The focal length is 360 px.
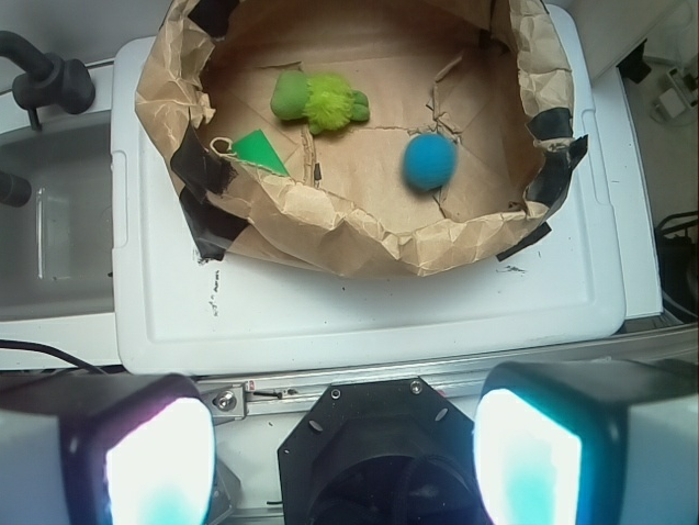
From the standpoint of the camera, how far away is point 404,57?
30.6cm

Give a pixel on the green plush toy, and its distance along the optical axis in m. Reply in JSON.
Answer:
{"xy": [318, 99], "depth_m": 0.272}

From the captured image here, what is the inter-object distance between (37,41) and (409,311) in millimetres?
416

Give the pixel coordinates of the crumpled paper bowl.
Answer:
[360, 234]

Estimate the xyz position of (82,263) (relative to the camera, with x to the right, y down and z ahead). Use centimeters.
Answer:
(-26.3, 0.0, 33.4)

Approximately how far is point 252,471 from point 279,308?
0.452 ft

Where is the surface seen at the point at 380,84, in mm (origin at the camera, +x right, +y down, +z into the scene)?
(26, -151, 306)

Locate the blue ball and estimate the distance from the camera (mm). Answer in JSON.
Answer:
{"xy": [429, 163], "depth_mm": 275}

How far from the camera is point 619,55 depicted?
0.254 meters

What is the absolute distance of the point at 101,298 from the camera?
1.049ft

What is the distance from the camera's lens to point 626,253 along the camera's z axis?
291mm

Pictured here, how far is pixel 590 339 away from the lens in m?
0.289

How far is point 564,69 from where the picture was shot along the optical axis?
0.203 metres

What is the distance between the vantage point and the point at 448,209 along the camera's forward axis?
0.293 meters

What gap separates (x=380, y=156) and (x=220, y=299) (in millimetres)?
175

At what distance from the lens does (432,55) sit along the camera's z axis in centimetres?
30.5

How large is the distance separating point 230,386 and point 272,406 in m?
0.038
